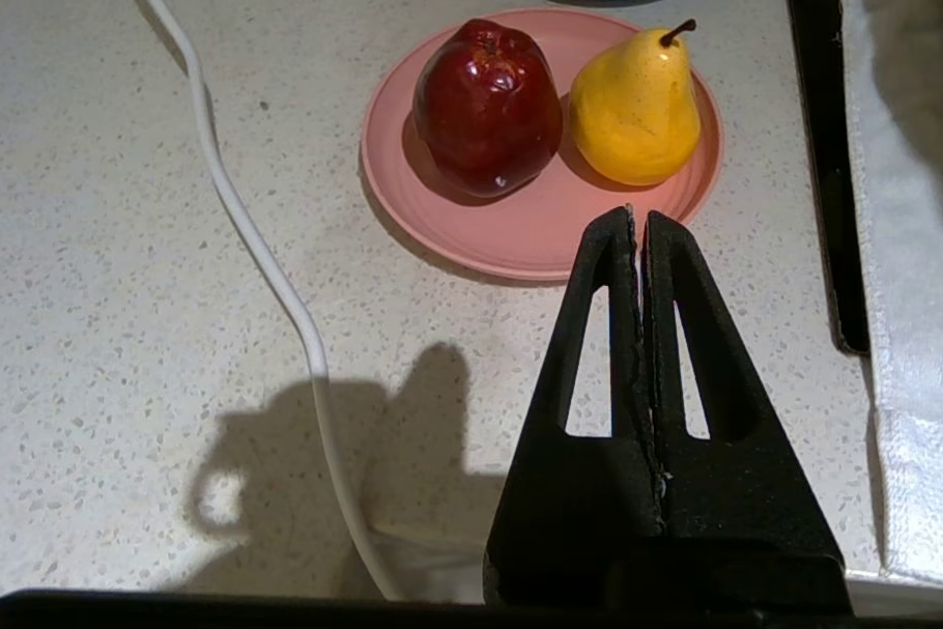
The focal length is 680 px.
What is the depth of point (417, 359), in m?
0.327
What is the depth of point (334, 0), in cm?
46.4
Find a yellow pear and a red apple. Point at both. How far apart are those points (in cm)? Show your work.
Yellow pear: at (633, 102), depth ≈ 33.2 cm
Red apple: at (486, 96), depth ≈ 31.2 cm
Offset in the image plane ≈ 7.0 cm
Depth offset = 33.2 − 31.2 = 2.0 cm
Straight-line distance = √(offset in the image plane² + depth offset²) = √(7.0² + 2.0²) = 7.3 cm
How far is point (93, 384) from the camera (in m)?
0.314
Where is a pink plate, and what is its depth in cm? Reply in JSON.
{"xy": [509, 236], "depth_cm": 36.2}
